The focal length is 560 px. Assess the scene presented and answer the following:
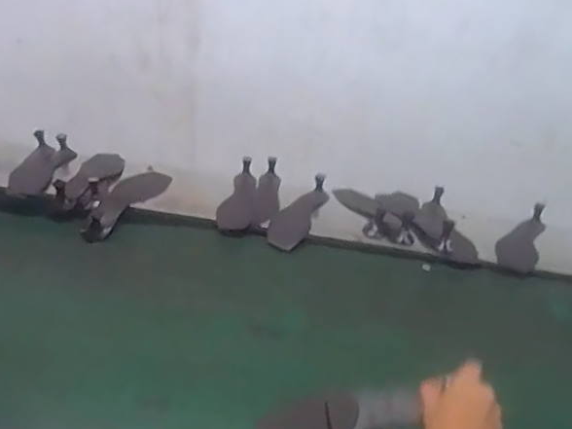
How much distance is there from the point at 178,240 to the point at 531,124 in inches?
54.58

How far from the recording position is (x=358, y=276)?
0.97 meters

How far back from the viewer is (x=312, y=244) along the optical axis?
1027mm

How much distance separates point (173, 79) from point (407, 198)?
100.4 centimetres

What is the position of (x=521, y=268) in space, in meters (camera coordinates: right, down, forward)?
(0.424, 0.100, 1.017)

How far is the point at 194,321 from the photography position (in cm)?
83.0

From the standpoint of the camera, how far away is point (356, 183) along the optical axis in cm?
203.6

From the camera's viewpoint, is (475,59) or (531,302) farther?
(475,59)

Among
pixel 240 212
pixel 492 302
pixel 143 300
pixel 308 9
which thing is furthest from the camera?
pixel 308 9

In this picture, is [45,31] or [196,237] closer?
[196,237]

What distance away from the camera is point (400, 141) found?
6.501 ft

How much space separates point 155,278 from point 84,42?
1245 millimetres

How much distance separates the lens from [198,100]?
74.26 inches

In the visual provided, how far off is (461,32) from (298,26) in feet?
1.66

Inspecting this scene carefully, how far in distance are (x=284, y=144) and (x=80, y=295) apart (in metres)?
1.20

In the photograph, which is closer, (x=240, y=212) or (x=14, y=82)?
(x=240, y=212)

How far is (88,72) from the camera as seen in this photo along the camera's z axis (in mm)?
1893

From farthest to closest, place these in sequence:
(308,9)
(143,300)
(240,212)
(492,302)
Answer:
(308,9)
(240,212)
(492,302)
(143,300)

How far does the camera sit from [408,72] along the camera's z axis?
6.172ft

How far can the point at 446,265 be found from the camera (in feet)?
3.41

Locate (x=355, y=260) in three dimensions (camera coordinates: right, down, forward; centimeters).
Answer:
(12.5, 8.5, 100.6)

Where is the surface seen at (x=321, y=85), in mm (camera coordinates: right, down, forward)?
(115, -424, 1906)

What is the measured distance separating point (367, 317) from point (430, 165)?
122.7 centimetres
